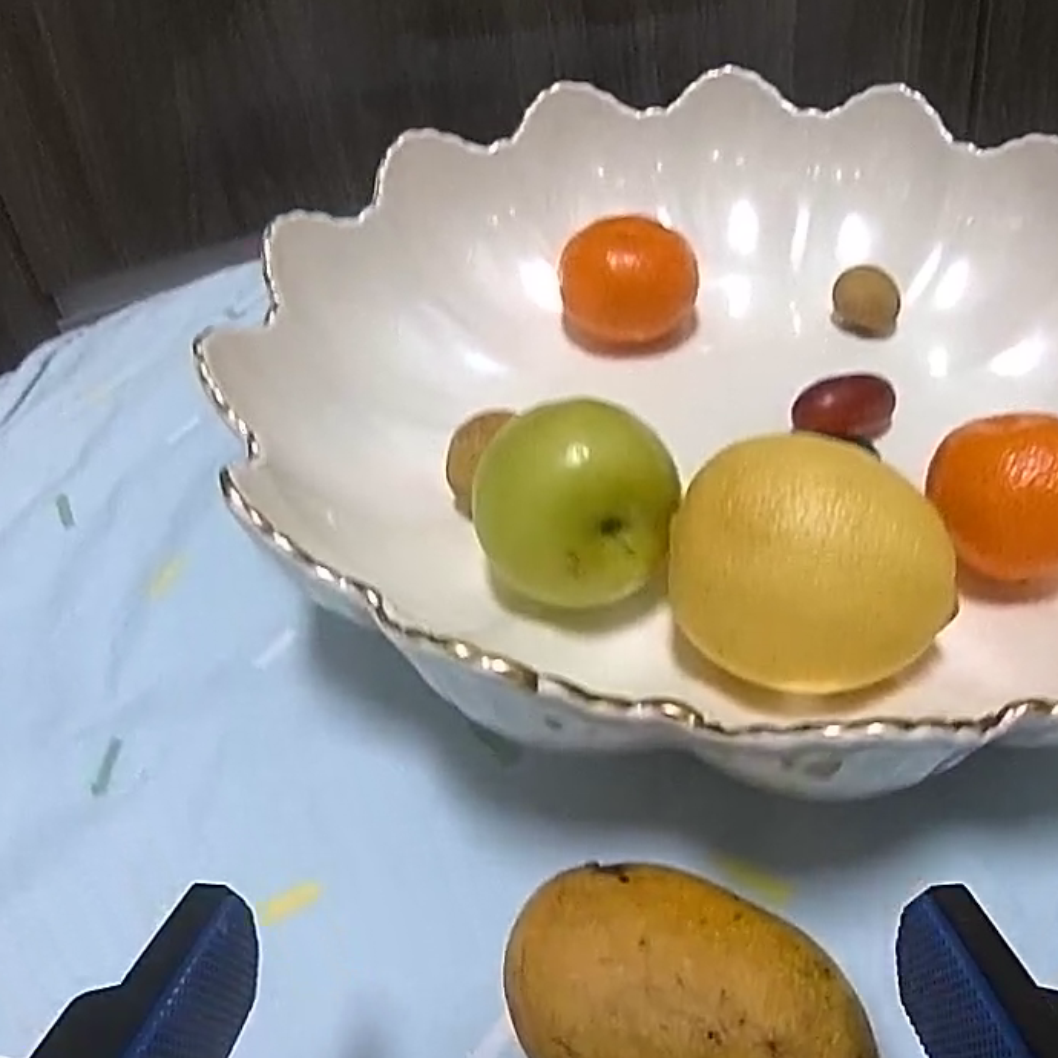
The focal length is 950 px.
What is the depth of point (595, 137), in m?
0.297
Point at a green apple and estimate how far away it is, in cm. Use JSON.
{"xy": [574, 491], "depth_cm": 19.9}
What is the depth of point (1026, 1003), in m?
0.085
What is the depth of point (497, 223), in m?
0.291
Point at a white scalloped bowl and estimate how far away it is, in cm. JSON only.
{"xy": [413, 318], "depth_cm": 27.7}
